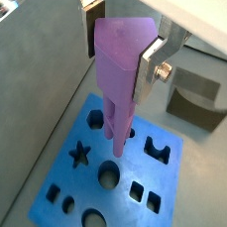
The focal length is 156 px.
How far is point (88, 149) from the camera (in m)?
0.329
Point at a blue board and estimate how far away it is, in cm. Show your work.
Location: (85, 182)
Opposite edges: (57, 155), (171, 213)
Size in pixels = √((171 − 57)² + (213 − 155)²) = 128 px
Physical size ≈ 22.6 cm
Depth = focal length × physical size / size in pixels = 156 × 22.6 / 128 = 27.5 cm
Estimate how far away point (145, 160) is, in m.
0.308
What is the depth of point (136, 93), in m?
0.138
